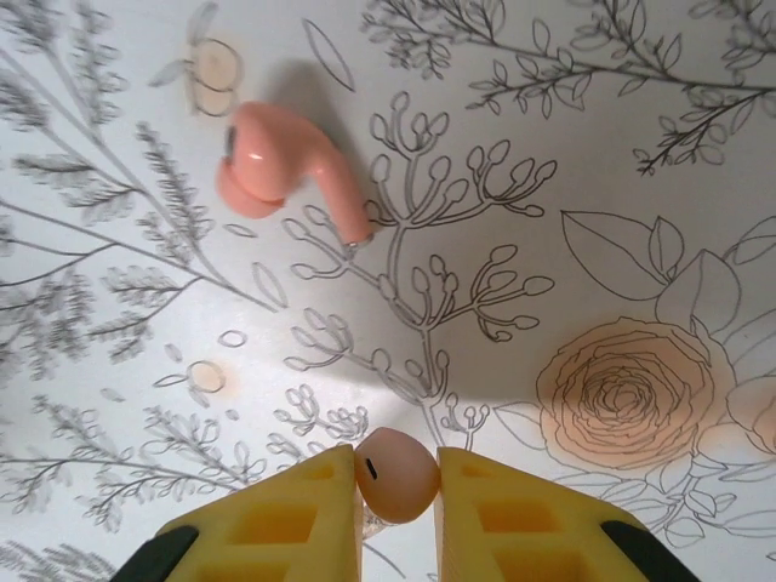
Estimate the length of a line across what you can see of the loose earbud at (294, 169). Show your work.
Real span ≈ 2.4 cm
Opposite edges: (231, 152), (359, 187)
Span in pixels = √((359 - 231)² + (187 - 152)²) = 133 px
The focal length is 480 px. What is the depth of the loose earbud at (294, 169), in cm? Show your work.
Distance from the camera = focal length · real span / span in pixels = 480 · 2.4 / 133 = 8.7 cm
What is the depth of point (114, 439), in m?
0.127
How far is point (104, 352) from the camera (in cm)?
11.6
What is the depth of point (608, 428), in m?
0.106
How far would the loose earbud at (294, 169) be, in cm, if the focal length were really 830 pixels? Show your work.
Distance from the camera = focal length · real span / span in pixels = 830 · 2.4 / 133 = 15.0 cm
